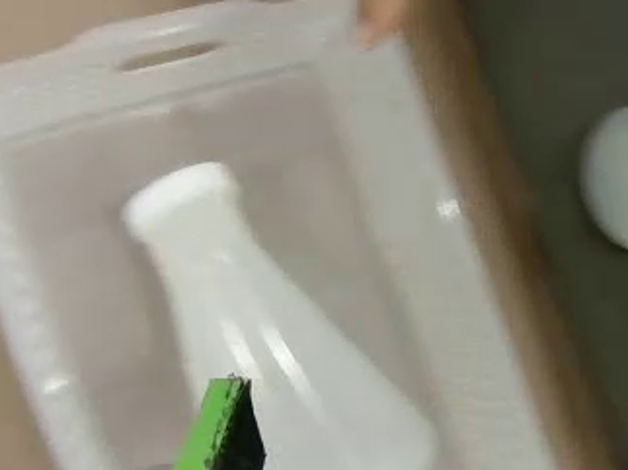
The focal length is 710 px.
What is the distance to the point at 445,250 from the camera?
34.1cm

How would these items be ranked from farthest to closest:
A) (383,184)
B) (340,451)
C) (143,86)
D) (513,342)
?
(513,342) → (383,184) → (143,86) → (340,451)

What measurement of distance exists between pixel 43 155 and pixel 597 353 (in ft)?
1.171

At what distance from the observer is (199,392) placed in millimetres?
308

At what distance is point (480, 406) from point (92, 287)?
21.0 centimetres

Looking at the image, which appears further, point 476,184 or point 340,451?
point 476,184

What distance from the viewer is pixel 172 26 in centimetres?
29.8

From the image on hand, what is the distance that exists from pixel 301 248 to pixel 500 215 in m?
0.132

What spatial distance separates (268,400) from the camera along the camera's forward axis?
0.976 feet

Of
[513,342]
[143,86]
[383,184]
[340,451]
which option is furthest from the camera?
[513,342]

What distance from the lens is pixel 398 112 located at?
0.338 meters

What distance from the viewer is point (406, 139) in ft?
1.114

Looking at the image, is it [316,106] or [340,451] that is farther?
[316,106]

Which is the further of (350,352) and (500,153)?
(500,153)

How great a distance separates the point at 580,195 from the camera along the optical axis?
1.463 ft

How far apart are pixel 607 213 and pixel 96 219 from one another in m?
0.320

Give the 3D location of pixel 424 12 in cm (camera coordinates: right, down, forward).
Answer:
(6.8, -14.2, 43.0)

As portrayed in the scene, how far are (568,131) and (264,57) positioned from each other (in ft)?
0.716

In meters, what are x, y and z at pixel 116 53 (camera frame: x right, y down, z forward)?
(-0.087, -0.076, 0.291)

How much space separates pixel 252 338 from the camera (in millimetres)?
306

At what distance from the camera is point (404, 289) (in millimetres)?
389

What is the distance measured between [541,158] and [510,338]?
11.9 centimetres

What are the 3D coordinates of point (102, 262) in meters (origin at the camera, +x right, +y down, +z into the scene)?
(-0.108, 0.015, 0.350)
